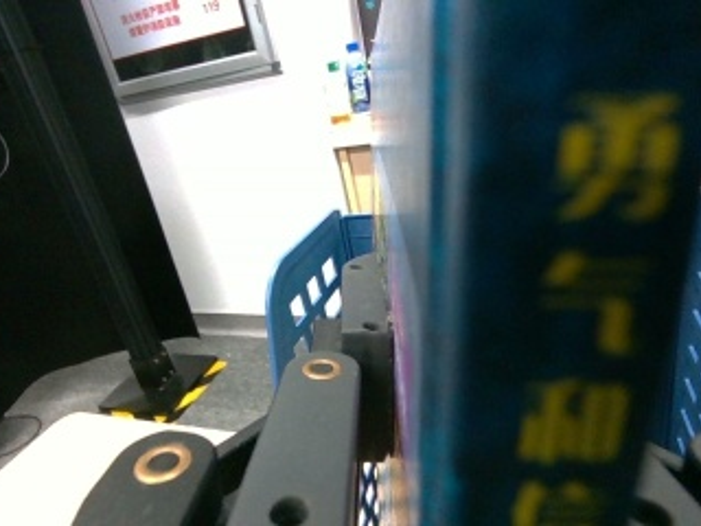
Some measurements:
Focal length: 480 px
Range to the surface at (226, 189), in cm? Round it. 159
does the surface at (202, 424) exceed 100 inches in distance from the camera No
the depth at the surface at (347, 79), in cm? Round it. 141
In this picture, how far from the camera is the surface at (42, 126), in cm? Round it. 127
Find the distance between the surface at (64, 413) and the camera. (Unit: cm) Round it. 157
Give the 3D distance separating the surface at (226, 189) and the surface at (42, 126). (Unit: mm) 529
